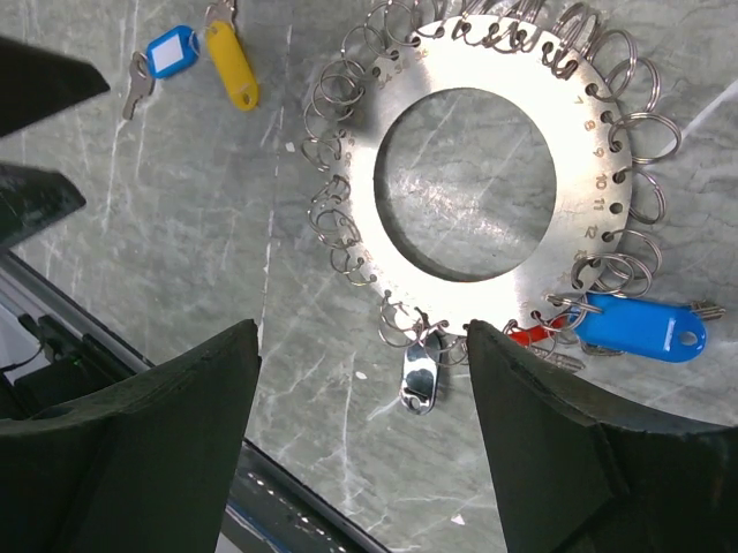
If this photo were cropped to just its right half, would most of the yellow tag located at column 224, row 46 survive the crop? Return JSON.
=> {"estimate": "no"}
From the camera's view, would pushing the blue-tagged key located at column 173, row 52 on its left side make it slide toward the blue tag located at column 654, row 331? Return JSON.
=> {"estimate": "yes"}
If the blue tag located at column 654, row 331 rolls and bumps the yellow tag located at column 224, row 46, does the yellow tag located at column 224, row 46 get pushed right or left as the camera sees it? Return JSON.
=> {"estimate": "left"}
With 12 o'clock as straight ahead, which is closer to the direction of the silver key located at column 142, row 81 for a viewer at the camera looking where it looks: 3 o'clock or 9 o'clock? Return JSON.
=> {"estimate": "9 o'clock"}
